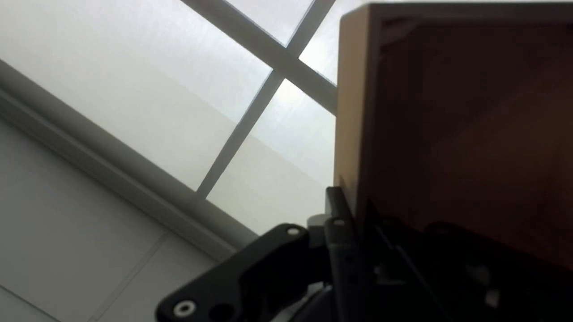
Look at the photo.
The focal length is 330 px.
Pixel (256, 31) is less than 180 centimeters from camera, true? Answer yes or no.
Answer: yes
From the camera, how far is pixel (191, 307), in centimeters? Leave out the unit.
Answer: 8.4
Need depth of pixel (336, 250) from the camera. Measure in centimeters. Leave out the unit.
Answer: 10.1
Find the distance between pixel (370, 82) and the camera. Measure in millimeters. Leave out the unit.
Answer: 116
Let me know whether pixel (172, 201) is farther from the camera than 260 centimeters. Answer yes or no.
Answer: no
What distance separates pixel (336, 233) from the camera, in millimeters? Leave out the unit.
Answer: 118
